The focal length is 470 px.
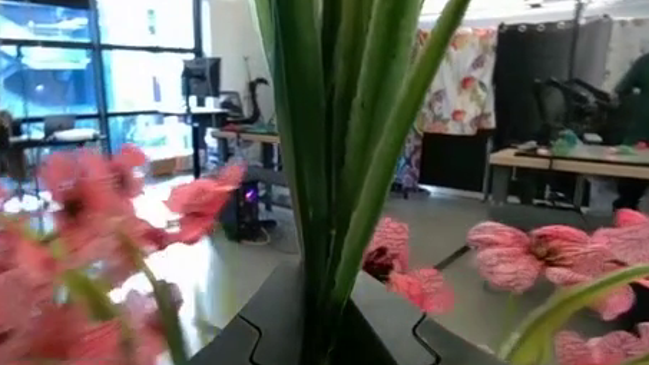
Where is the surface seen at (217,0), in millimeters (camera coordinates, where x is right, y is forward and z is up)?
(-1220, 5231, 2050)

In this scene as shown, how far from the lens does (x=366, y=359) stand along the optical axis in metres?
0.073

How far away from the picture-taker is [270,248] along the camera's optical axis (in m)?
3.513

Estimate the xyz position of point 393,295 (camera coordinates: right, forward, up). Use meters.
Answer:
(0.012, 0.085, -0.020)

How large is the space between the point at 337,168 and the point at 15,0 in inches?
196.72

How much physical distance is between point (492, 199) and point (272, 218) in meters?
1.916

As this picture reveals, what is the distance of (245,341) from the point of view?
0.212 feet

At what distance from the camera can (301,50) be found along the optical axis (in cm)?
8.2

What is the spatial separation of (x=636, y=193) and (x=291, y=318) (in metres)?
3.021

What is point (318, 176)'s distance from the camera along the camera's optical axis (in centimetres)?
8.5

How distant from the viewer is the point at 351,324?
8.1 cm

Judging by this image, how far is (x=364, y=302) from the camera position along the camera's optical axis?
0.081m

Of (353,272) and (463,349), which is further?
(353,272)

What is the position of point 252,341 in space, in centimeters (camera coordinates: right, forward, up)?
(-1.0, 6.5, -2.3)

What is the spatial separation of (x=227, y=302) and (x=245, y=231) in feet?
3.485

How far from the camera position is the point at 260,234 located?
12.090ft

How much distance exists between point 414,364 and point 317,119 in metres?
0.044

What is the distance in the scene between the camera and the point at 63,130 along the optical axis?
4106 millimetres

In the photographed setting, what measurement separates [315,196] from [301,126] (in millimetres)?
13

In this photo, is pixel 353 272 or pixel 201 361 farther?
pixel 353 272

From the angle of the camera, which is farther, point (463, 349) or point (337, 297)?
point (337, 297)
